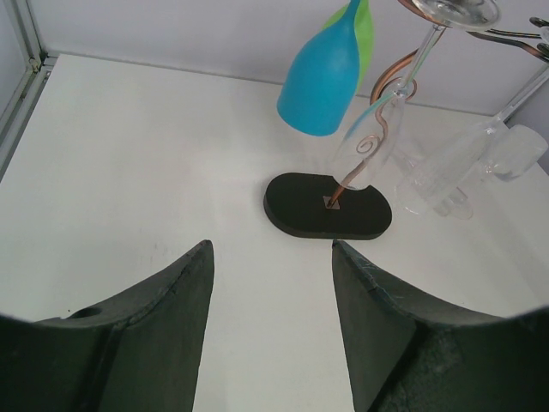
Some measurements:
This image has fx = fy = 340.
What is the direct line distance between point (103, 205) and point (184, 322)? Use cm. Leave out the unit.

41.7

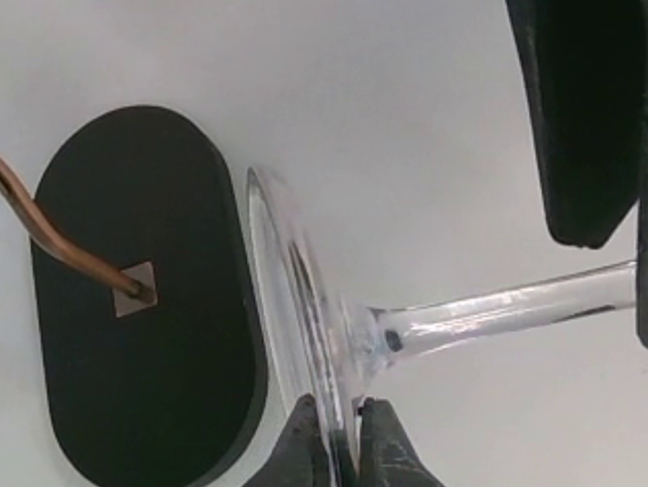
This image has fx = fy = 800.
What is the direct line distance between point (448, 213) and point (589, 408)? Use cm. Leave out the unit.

11.8

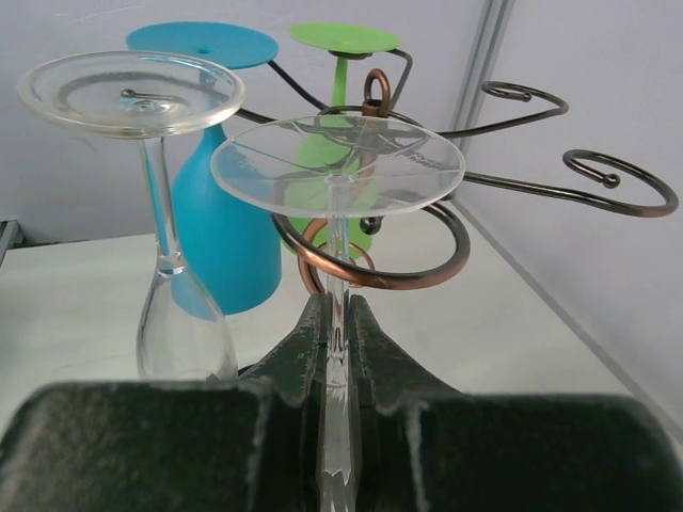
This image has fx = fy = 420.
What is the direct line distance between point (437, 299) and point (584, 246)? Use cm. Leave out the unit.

21.5

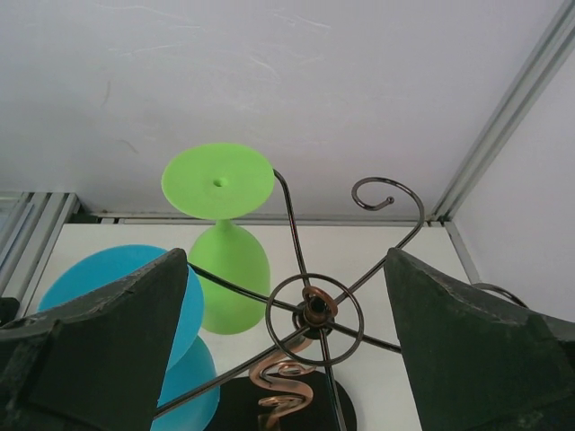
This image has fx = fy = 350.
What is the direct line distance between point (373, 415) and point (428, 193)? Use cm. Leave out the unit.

43.6

